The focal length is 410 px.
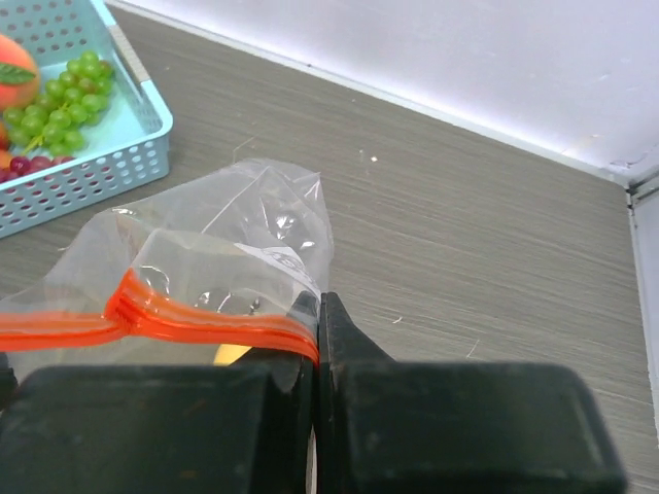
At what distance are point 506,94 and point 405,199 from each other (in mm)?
221

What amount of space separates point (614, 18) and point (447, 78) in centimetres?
18.9

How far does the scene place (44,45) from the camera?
444 millimetres

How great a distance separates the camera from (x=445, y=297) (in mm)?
466

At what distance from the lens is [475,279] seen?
19.07 inches

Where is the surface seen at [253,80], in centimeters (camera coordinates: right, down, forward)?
(-9.2, -22.4, 52.8)

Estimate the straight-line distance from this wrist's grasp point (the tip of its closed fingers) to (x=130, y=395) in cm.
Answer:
11.7

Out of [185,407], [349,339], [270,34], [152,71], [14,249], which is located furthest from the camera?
[270,34]

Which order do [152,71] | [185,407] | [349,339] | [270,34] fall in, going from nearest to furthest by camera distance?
[185,407], [349,339], [152,71], [270,34]

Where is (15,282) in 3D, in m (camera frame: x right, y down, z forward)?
(-0.286, 0.029, 0.371)

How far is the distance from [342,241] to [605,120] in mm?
423

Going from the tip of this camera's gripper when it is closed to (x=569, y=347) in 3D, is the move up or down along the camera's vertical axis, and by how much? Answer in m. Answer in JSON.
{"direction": "down", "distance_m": 0.096}

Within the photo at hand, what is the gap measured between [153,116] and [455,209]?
0.367 meters

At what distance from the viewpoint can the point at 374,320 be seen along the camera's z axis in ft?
1.431

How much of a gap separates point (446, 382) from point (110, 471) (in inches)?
1.07

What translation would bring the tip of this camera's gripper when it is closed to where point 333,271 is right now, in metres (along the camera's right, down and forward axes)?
(0.012, 0.004, 0.298)

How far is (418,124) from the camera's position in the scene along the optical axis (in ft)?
1.846

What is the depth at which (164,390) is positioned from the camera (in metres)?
0.034

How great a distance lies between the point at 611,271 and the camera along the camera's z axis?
538 mm

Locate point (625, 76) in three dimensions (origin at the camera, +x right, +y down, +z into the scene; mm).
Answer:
(377, -219, 500)

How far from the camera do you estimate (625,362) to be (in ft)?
1.597

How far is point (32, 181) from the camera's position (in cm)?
34.0

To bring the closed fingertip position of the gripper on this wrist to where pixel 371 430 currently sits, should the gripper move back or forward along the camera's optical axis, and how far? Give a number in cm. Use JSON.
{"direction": "back", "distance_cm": 11.8}

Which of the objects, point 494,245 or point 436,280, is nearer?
point 436,280

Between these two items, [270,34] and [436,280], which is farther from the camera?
[270,34]

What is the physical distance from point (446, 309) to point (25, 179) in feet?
1.393

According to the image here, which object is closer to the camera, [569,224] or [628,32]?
[628,32]
